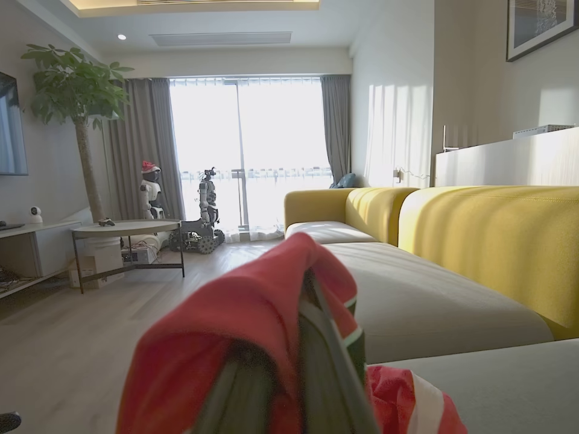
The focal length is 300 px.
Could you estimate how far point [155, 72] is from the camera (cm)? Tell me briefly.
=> The distance between the lens and point [155, 72] is 355.0 cm.
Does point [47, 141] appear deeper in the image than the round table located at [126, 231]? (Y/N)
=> Y
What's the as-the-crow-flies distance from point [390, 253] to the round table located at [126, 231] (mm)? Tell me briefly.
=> The distance from point [390, 253] to the round table located at [126, 231] is 1701 mm.
